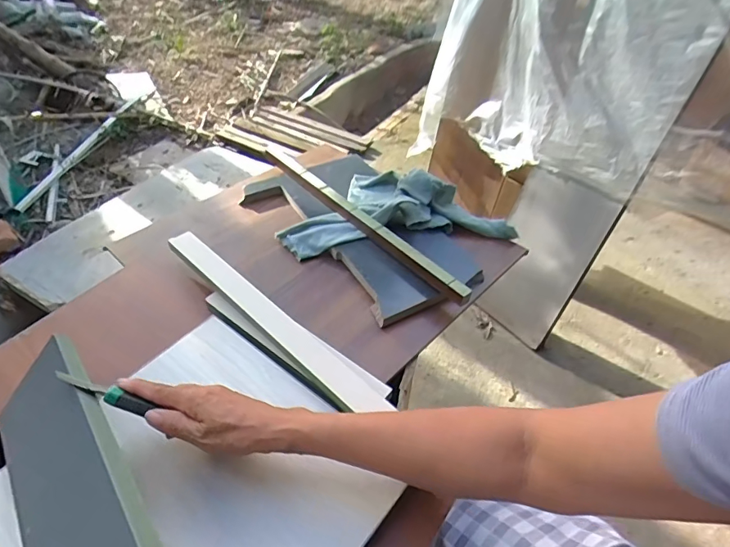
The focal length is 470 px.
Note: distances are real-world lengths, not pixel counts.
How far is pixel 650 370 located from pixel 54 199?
2.267 metres

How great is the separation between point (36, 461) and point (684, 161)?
1.284 meters

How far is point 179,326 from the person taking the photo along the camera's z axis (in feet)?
1.963

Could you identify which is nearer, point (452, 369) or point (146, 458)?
point (146, 458)

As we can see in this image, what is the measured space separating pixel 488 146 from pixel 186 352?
134.1 cm

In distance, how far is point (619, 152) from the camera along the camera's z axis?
1.131m

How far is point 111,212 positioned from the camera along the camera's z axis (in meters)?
1.736

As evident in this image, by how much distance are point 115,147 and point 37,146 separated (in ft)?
1.260

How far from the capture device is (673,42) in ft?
3.737

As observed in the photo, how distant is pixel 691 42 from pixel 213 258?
3.940ft

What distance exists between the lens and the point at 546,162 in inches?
50.65

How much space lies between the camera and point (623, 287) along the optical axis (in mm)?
1662

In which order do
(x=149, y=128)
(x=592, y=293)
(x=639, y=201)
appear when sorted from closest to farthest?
(x=639, y=201), (x=592, y=293), (x=149, y=128)

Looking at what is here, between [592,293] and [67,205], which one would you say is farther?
[67,205]

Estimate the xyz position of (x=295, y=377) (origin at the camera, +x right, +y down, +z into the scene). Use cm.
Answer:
(-7.8, 11.5, 52.0)

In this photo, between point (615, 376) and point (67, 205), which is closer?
point (615, 376)

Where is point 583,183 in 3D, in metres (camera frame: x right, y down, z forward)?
(0.569, -0.233, 1.211)

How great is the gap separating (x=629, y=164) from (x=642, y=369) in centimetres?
60.5

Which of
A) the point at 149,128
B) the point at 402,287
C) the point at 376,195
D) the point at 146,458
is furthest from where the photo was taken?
the point at 149,128

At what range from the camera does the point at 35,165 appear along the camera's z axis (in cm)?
212.1

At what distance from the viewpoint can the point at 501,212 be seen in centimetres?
161.6

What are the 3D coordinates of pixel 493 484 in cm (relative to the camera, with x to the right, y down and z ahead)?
(10.2, 16.8, 37.0)

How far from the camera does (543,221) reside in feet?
4.227
